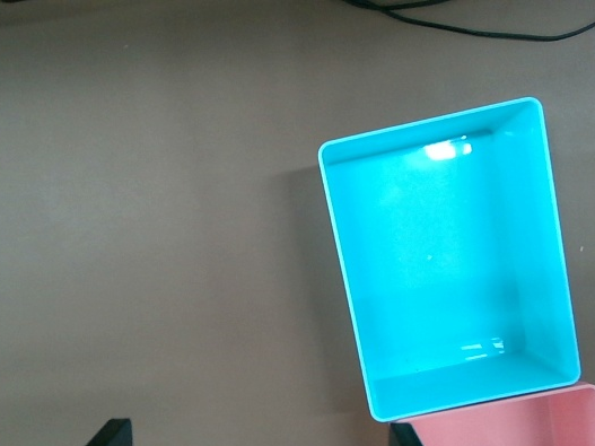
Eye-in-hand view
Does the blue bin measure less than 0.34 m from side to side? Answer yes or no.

Yes

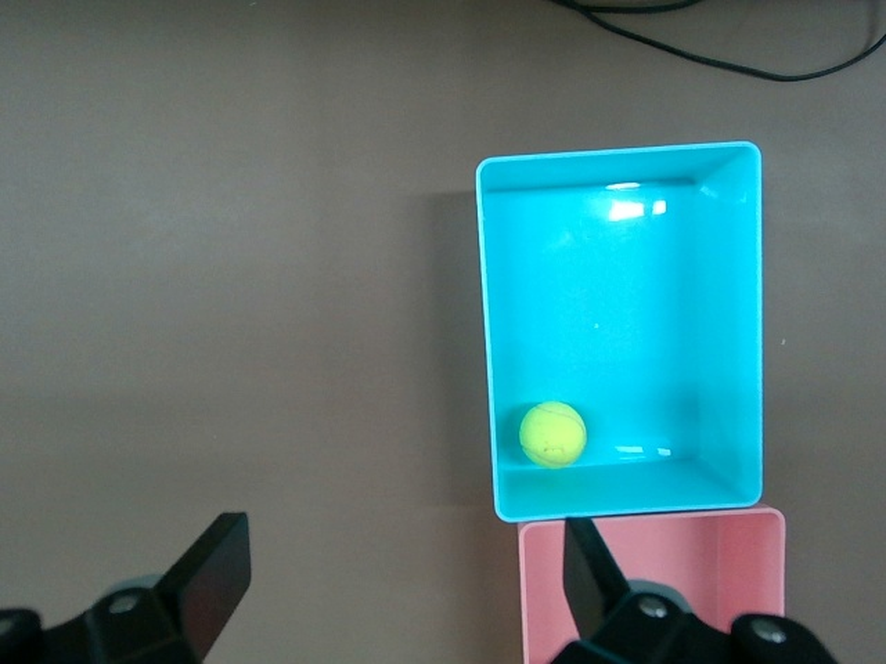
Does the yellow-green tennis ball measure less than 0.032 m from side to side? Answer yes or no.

No

